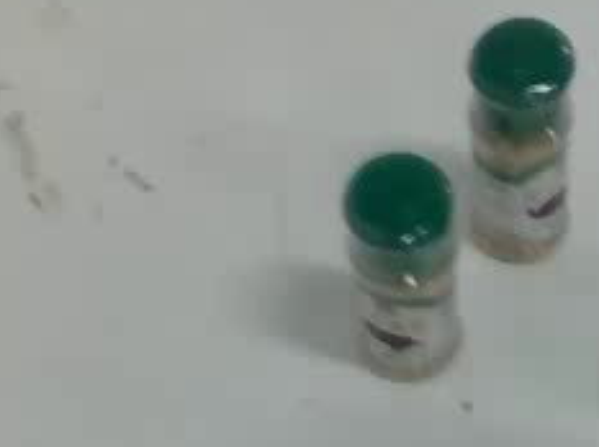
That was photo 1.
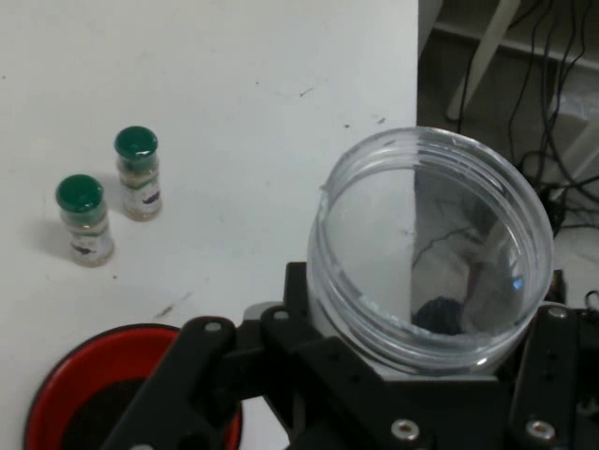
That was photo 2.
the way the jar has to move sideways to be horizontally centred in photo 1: left.
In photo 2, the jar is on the left.
